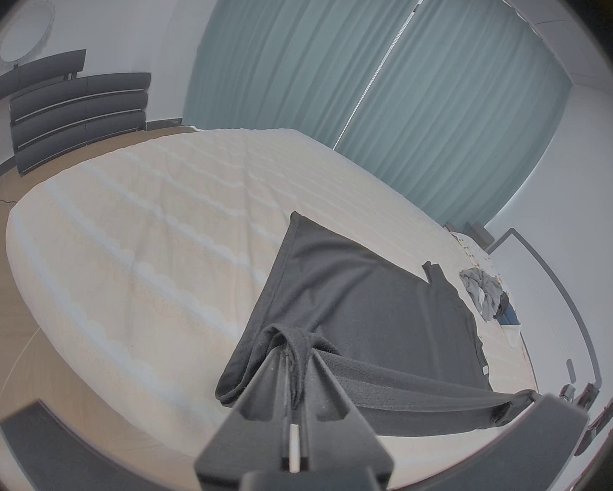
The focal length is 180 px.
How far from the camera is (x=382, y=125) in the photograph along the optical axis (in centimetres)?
128.0

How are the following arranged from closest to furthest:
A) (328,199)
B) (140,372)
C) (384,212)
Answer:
(140,372) → (328,199) → (384,212)

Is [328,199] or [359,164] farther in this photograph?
[359,164]

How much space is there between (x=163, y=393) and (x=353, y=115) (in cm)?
173.3

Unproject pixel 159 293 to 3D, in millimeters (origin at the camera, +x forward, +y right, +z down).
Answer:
(139, -139, 45)

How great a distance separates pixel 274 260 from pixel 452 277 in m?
0.688

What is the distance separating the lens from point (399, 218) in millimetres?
716

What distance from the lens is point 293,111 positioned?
1.359 metres

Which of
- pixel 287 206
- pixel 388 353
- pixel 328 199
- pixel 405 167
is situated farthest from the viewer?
pixel 405 167

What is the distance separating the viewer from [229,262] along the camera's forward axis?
0.675 feet

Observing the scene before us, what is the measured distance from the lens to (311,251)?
285mm

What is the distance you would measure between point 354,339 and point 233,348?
138mm

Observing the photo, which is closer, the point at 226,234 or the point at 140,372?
the point at 140,372

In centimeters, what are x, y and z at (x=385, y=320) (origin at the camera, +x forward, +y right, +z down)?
(24.9, 11.8, 10.9)

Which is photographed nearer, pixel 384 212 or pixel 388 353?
pixel 388 353

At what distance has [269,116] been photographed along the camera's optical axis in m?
1.413

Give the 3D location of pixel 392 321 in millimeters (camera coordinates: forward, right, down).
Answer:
(253, 131, 114)

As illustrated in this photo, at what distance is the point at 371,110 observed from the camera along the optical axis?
1233mm

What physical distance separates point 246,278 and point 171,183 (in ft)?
0.704

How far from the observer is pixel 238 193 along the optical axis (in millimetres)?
313

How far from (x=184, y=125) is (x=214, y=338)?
2353mm

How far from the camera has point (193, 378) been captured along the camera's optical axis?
0.109 metres
